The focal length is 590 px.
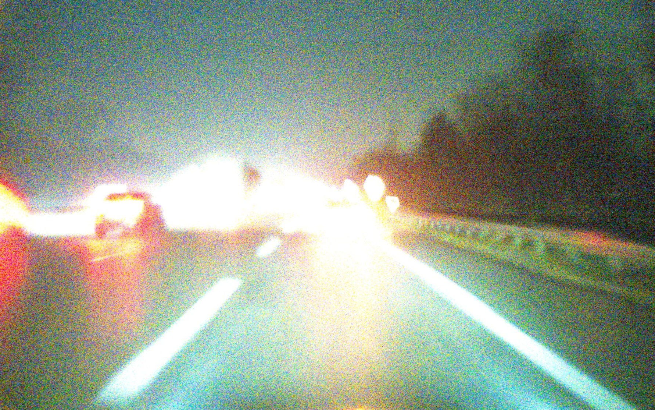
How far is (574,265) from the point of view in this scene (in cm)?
1319

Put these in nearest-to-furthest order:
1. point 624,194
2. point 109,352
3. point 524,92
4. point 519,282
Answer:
point 109,352, point 519,282, point 624,194, point 524,92

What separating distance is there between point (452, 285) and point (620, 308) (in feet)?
9.38

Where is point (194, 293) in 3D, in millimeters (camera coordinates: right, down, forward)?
(-2113, 1344, 9529)

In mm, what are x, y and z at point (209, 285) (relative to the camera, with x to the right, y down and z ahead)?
(-2041, 1319, 10298)

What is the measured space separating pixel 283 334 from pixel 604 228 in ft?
53.7

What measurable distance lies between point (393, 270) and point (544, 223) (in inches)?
511

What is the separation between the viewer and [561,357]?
19.3ft

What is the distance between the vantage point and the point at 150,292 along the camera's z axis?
31.2ft

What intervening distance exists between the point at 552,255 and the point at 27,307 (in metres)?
12.2

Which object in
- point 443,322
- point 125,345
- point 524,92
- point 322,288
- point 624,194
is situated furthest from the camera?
point 524,92

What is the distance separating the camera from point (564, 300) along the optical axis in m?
8.90

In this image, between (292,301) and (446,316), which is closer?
(446,316)

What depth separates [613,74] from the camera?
1628 cm

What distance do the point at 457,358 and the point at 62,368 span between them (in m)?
3.69

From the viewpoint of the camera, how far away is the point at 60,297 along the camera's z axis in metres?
9.12

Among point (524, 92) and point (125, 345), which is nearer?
point (125, 345)

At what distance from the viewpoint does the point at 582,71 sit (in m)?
21.6

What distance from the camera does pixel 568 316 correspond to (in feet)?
26.0

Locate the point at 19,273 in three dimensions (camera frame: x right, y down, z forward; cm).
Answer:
(-604, 127, 1176)

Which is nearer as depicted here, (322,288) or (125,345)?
(125,345)

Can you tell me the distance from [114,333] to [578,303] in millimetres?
6517

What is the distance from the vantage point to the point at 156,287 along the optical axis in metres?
10.1
